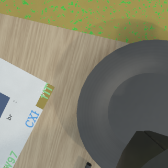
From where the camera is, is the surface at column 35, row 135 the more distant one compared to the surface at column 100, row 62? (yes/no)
Yes.
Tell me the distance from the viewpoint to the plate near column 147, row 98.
The plate near column 147, row 98 sits about 17.7 centimetres away.
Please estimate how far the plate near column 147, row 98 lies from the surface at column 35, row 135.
Roughly 13.0 centimetres in a straight line.
